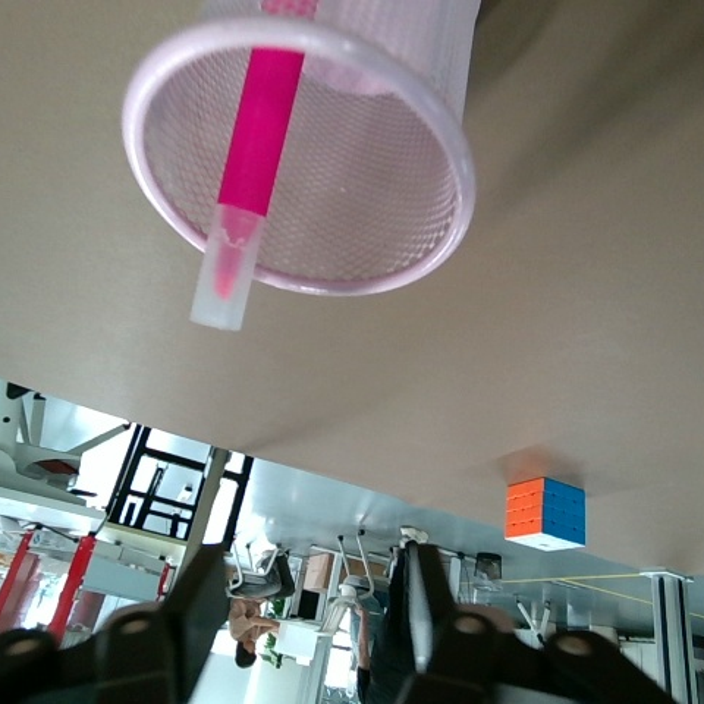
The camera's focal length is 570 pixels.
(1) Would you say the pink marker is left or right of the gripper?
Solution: left
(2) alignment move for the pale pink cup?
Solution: left by 1 cm / up by 13 cm
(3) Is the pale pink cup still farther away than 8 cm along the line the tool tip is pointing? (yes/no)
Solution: no
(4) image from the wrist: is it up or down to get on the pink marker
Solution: up
